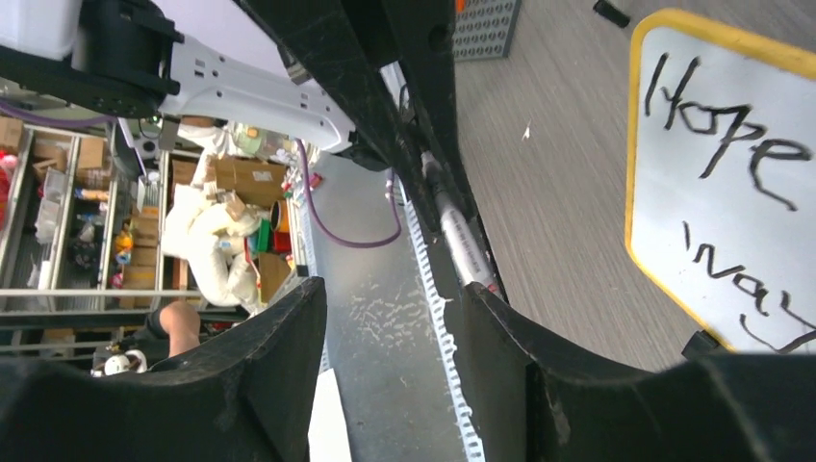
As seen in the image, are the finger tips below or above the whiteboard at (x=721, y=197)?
below

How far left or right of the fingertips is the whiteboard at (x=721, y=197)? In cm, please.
right 15.7 centimeters

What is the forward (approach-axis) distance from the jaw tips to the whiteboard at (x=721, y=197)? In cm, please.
6.0 centimeters

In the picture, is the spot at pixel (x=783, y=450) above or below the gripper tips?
below

